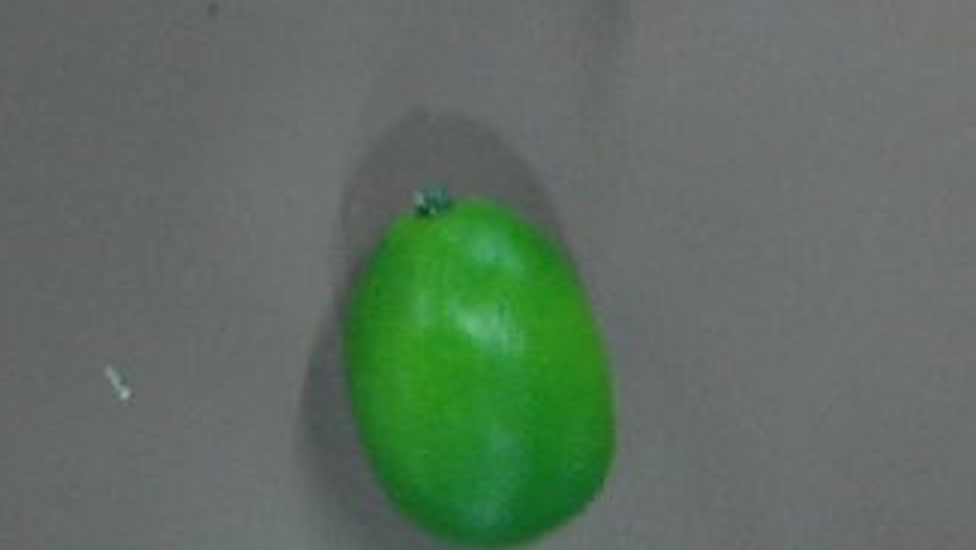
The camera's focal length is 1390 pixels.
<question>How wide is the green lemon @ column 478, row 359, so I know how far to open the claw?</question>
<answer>About 0.050 m</answer>
